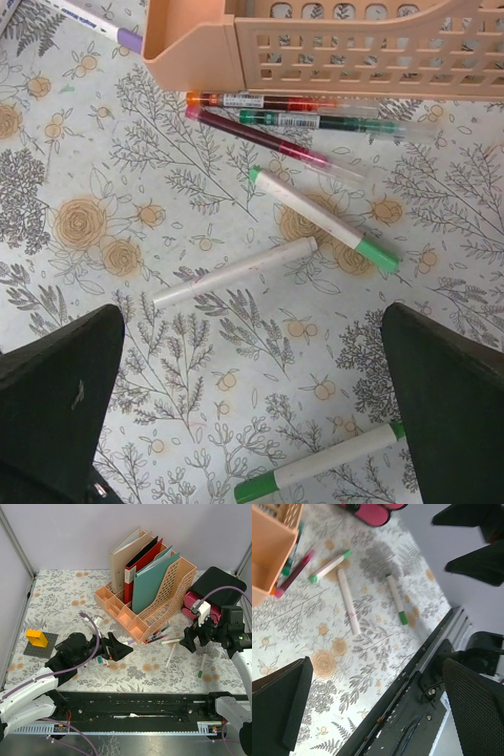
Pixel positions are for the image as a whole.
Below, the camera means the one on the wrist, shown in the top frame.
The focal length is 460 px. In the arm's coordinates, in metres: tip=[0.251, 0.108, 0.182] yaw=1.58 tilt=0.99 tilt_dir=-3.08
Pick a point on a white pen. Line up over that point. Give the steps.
White pen: at (235, 270)
Spot straight below the gripper: (274, 312)
Error right in the picture ≈ -0.026 m
Error up in the picture ≈ 0.029 m
Picture right, in the arm's axes = (cos(yaw), sin(yaw)) = (cos(1.58), sin(1.58)) = (-0.009, 1.000)
Picture up, in the arm's axes = (-sin(yaw), cos(yaw)) = (-1.000, -0.009)
Move = error right × picture right + error up × picture up = -0.026 × (-0.009, 1.000) + 0.029 × (-1.000, -0.009) = (-0.029, -0.026) m
Target = tip + move = (0.251, 0.108) + (-0.029, -0.026) = (0.222, 0.082) m
Length of the move = √((-0.029)² + (-0.026)²) = 0.039 m
Lined up already (within 0.02 m)? 0.039 ≥ 0.02, so no
